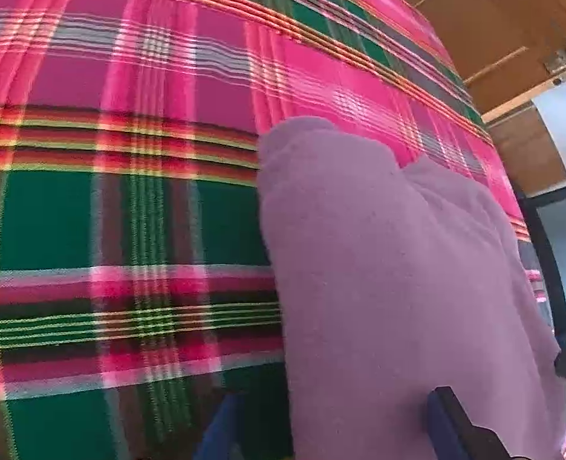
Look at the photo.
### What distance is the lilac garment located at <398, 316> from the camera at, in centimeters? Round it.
12 cm

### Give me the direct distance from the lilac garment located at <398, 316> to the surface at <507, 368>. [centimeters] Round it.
7 cm

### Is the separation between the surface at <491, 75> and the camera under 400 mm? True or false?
false

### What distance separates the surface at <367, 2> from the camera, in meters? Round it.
0.40 m

